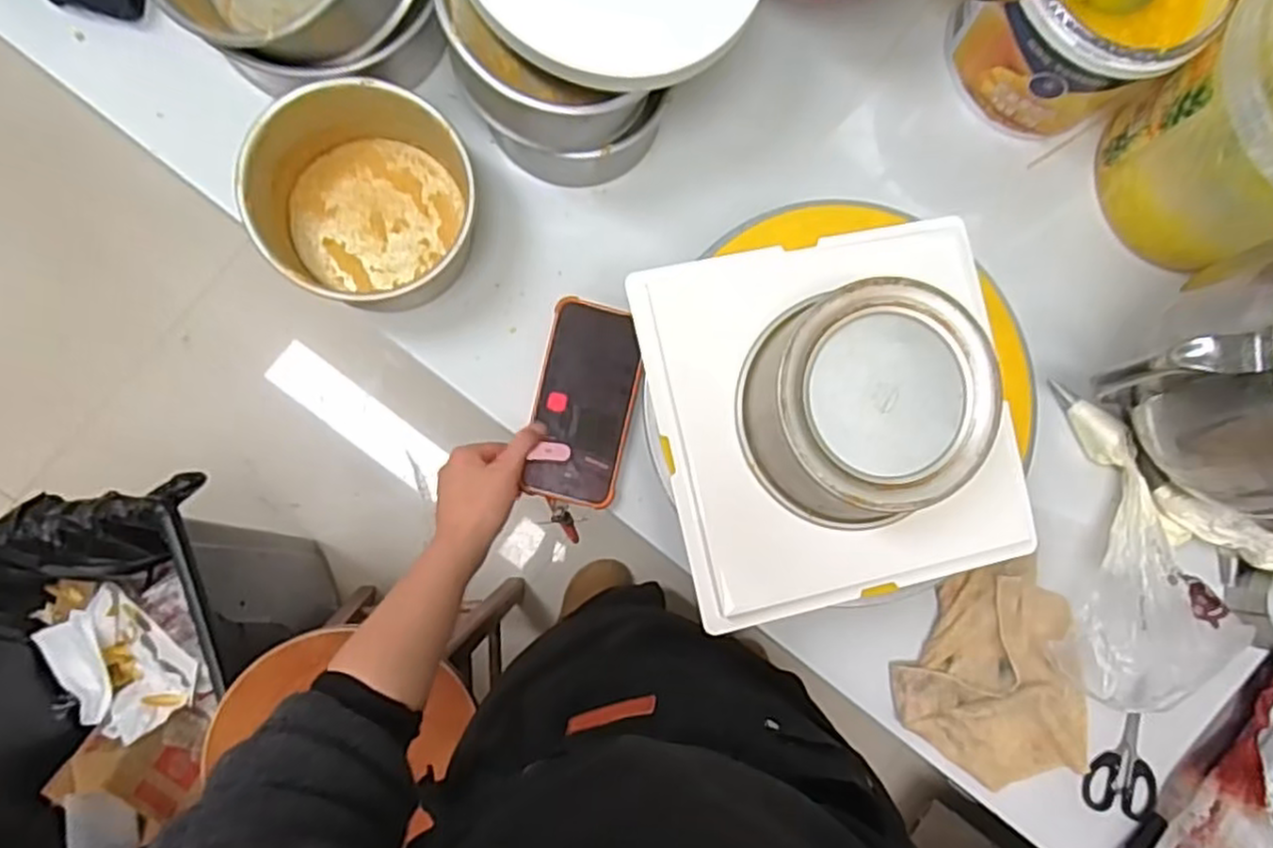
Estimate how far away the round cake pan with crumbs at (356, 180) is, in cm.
56.6
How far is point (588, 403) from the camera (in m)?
0.60
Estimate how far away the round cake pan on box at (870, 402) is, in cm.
48.3
